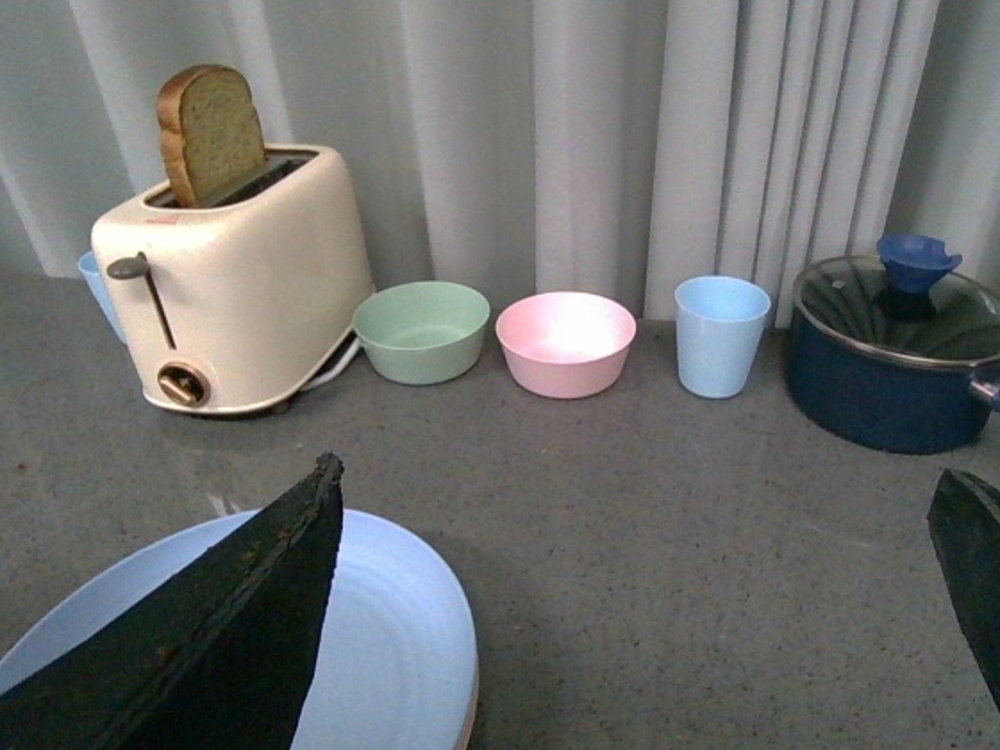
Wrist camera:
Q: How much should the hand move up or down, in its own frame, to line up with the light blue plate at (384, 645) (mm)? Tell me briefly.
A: Go 256 mm down.
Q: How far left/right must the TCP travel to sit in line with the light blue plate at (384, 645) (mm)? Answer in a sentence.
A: The left-right offset of the light blue plate at (384, 645) with respect to the end effector is 106 mm to the left.
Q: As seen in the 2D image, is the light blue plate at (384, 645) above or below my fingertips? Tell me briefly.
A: The light blue plate at (384, 645) appears below the fingertips in the 2D image.
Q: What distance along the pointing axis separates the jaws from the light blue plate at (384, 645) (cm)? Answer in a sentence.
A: Counting only the direction the gripper points, the light blue plate at (384, 645) is ahead of the jaw tips by 16.0 cm.
